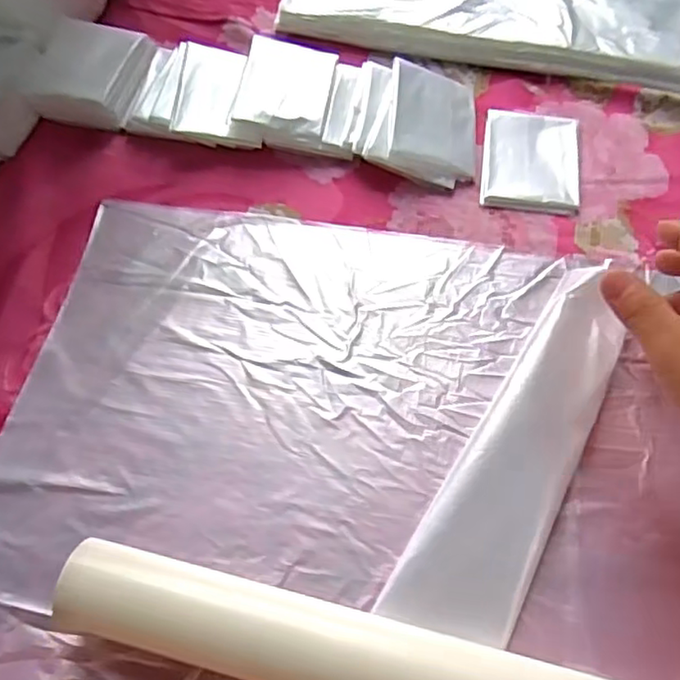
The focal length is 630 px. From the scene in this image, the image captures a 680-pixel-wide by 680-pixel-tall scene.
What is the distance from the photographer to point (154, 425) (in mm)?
353

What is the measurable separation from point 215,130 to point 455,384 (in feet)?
0.80

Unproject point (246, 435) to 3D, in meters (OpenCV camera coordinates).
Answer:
(-0.052, 0.053, 0.350)

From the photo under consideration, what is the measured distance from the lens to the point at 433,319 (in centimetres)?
37.9

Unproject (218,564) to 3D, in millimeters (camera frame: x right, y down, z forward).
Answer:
(-62, 114, 318)

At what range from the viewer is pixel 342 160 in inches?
17.48

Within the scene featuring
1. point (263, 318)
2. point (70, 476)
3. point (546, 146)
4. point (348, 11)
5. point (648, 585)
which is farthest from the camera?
point (348, 11)

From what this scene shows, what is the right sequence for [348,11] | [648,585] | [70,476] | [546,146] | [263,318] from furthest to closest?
[348,11] > [546,146] > [263,318] > [70,476] > [648,585]

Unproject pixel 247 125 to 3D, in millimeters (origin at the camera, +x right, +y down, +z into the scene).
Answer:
(-65, -149, 437)

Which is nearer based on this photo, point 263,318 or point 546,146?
point 263,318

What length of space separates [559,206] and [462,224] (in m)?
0.07

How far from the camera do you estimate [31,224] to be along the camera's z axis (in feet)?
1.39

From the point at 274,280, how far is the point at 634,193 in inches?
9.75

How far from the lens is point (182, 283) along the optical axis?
39.7 cm

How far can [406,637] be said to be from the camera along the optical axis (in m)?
0.29

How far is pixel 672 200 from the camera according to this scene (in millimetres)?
417

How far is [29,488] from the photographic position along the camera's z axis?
34.0 centimetres

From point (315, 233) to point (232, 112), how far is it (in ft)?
0.35

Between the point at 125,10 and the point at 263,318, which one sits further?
the point at 125,10

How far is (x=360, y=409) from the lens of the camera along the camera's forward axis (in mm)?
354

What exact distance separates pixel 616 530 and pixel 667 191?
0.24m

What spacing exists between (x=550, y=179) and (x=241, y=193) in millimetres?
211

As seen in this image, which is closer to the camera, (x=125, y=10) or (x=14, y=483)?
(x=14, y=483)
